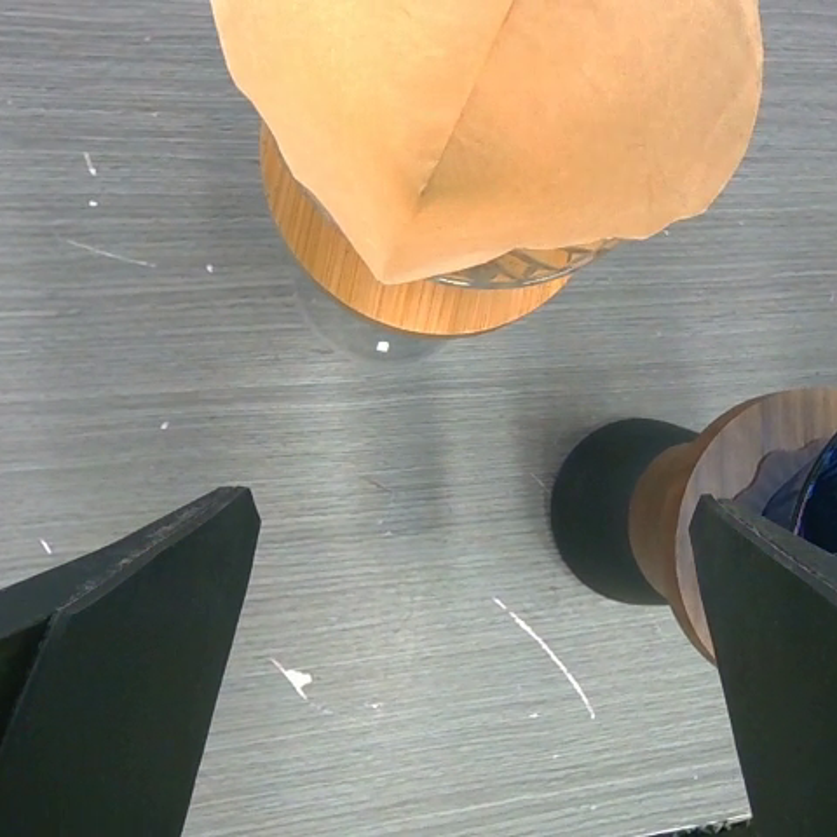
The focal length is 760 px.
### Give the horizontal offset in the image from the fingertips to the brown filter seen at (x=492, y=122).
right by 0.6 centimeters

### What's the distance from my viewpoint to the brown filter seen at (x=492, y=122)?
20.8 centimeters

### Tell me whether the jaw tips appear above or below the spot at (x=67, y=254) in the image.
below

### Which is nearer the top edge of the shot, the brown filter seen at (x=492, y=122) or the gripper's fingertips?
the brown filter seen at (x=492, y=122)

